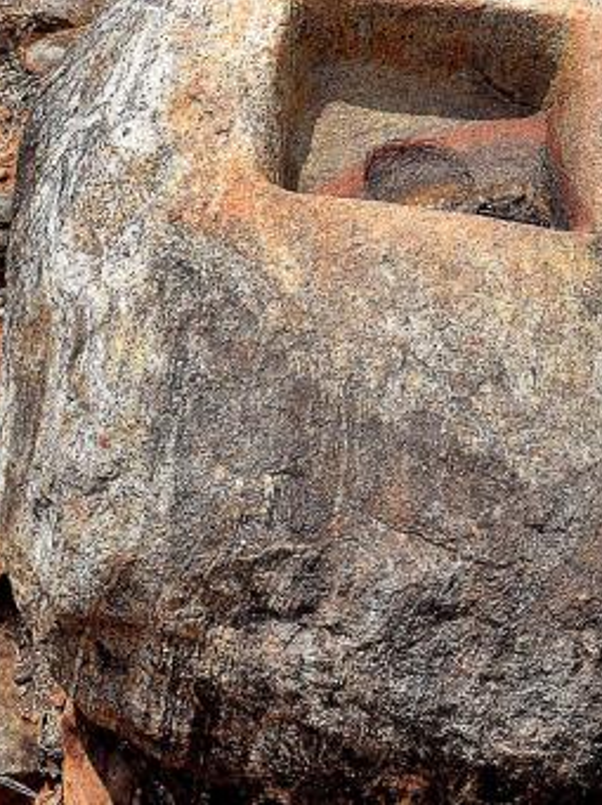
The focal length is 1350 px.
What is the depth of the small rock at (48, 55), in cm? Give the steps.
Endpoints: (20, 59), (83, 31)
True size ~ 20.1 cm
Size in the image = sqrt((83 - 20)**2 + (59 - 31)**2) = 69 px
Distance = focal length * true size / size in the image = 1350 * 20.1 / 69 = 393.3 cm
